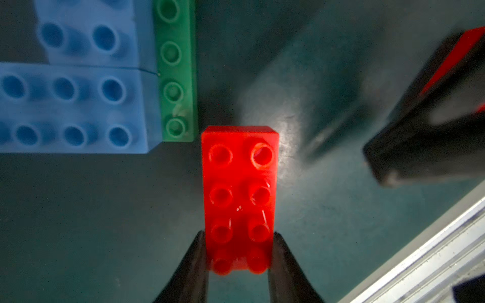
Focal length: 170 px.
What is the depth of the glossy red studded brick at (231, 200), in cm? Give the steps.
True size ~ 3.6 cm
Endpoints: (203, 200), (275, 200)
Apparent size = 275 - 203 = 72 px
Depth = focal length * true size / apparent size = 170 * 3.6 / 72 = 8.5 cm
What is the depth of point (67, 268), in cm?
12.4
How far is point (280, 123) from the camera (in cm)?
11.3
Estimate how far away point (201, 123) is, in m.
0.107
